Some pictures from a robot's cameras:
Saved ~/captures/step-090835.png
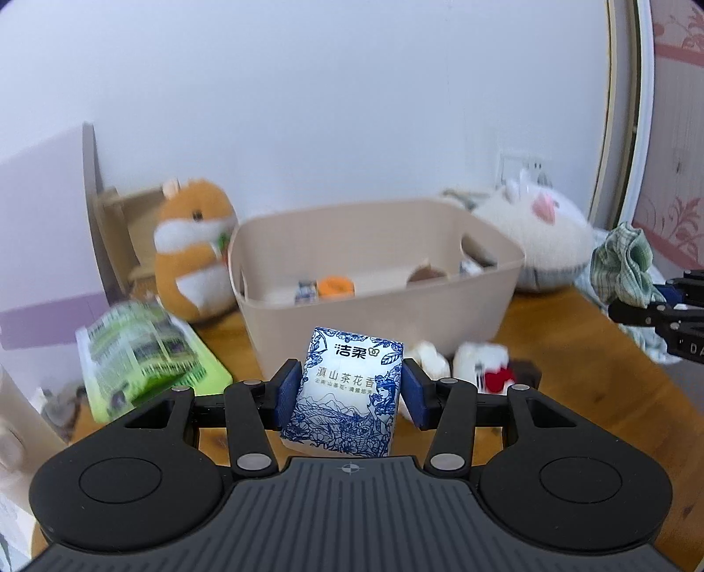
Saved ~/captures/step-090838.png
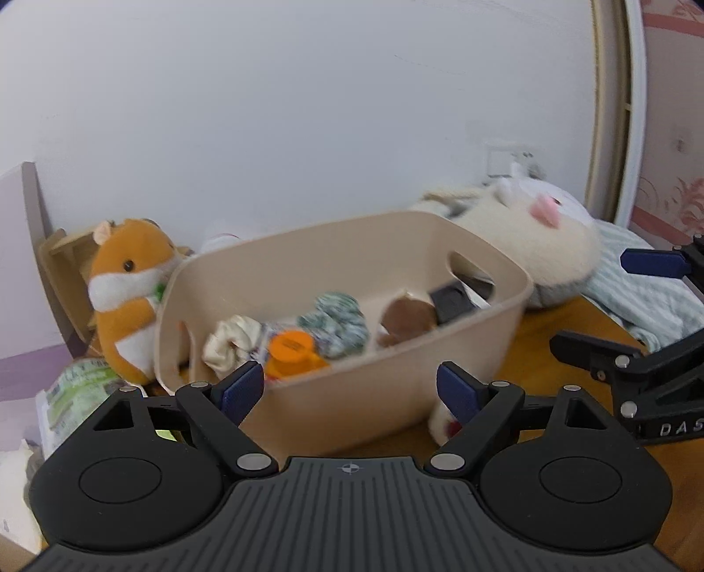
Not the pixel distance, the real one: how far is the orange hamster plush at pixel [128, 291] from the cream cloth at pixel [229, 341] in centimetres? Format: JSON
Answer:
{"estimate_cm": 11.5}
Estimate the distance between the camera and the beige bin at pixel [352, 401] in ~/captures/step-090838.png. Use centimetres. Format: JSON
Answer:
{"estimate_cm": 20.3}
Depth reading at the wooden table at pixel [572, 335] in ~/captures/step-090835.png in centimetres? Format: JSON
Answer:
{"estimate_cm": 37.7}
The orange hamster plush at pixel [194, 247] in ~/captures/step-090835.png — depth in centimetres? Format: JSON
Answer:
{"estimate_cm": 33.4}
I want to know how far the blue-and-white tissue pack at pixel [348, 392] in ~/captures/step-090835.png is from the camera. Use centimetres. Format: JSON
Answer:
{"estimate_cm": 13.3}
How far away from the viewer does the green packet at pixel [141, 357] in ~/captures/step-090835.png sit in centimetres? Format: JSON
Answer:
{"estimate_cm": 29.3}
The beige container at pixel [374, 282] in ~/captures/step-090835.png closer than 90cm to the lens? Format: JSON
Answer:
{"estimate": true}
